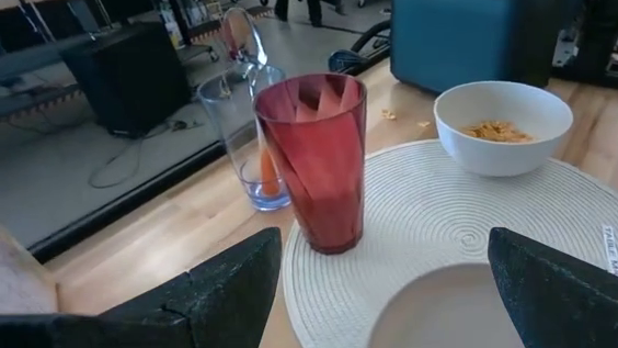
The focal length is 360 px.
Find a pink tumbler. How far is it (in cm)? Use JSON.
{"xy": [318, 160], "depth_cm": 27.0}
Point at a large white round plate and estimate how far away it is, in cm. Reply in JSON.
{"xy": [460, 215], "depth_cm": 37.5}
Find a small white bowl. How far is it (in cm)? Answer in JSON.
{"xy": [503, 124], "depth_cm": 46.1}
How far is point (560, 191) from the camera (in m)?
0.389
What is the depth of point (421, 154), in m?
0.468
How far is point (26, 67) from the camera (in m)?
2.300
